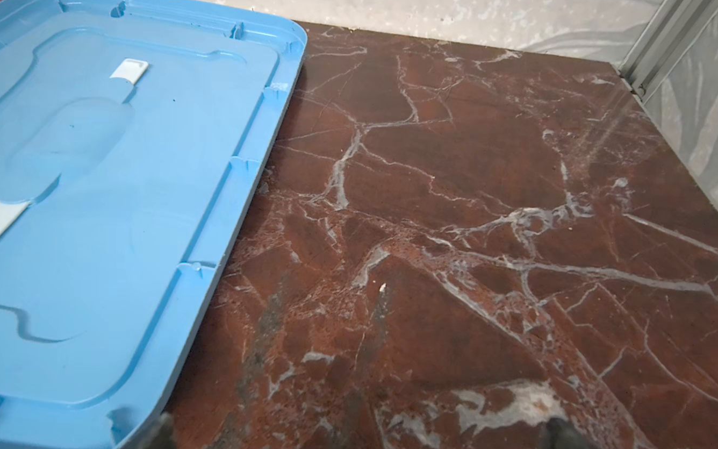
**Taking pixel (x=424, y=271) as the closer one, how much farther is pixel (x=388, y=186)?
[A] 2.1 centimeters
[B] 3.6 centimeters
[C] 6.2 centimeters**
B

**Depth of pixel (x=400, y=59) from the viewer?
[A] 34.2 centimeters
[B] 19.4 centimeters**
A

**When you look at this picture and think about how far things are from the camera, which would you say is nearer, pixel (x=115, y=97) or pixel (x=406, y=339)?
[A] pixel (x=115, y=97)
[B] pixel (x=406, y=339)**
B

